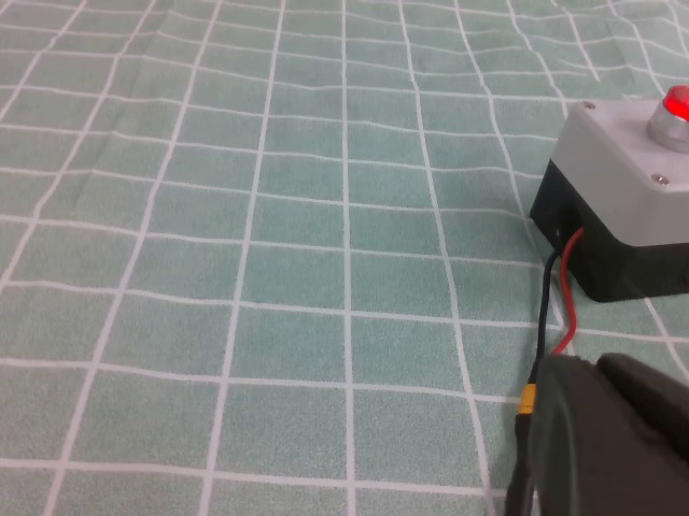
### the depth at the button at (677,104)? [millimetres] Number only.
278

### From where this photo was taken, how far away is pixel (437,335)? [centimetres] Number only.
27.9

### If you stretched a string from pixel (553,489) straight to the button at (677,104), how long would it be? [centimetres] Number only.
23.0

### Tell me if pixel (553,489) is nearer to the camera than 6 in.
yes

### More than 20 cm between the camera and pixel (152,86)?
yes

